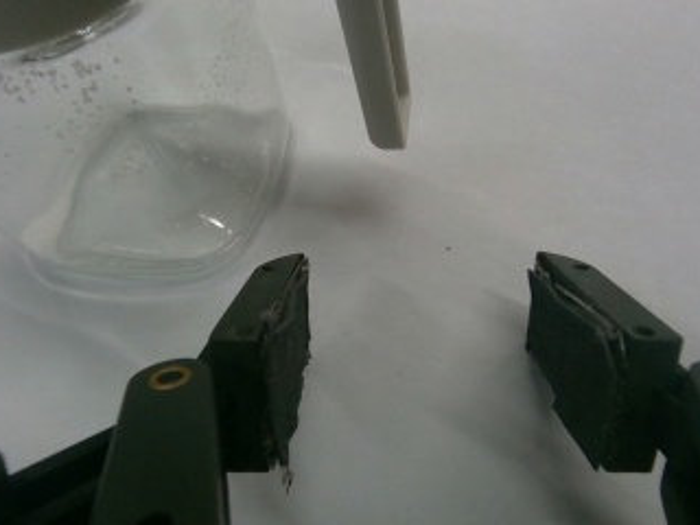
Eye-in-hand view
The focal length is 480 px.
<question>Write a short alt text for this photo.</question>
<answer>Open black gripper near a clear container</answer>
<question>Which is at a greater distance from the camera, the spot at <211, 296> or the jar at pixel <158, 165>?</question>
<answer>The jar at pixel <158, 165>.</answer>
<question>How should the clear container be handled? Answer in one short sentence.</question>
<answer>Grip it gently and keep it upright so that nothing inside spills.</answer>
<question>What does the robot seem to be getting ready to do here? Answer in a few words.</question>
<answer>Grasp something with its open gripper</answer>
<question>i need the depth for the spot at <296, 108>
Give it in centimetres. Round it.</question>
<answer>16 centimeters.</answer>
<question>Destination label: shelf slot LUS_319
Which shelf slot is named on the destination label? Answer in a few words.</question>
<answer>LUS_319</answer>
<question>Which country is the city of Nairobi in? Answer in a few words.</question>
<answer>Kenya</answer>
